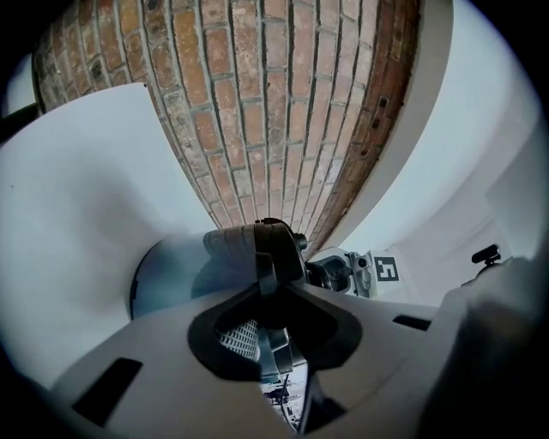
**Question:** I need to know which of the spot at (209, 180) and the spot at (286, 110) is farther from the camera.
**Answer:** The spot at (209, 180)

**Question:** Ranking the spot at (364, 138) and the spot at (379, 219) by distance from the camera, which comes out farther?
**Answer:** The spot at (379, 219)

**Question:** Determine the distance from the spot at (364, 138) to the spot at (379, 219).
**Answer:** 41.3cm

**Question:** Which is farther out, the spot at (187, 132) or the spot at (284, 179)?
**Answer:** The spot at (284, 179)

